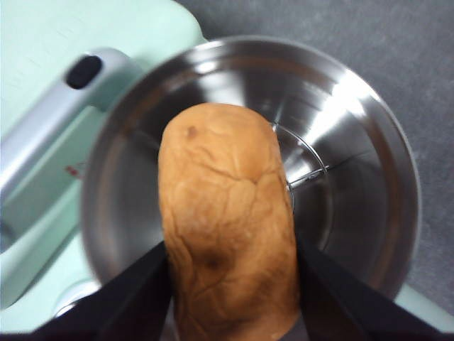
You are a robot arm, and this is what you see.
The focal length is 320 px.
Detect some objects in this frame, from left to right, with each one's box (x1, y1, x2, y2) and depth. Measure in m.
mint green stand mixer: [0, 0, 204, 331], 0.214 m
stainless steel bowl: [82, 37, 421, 297], 0.177 m

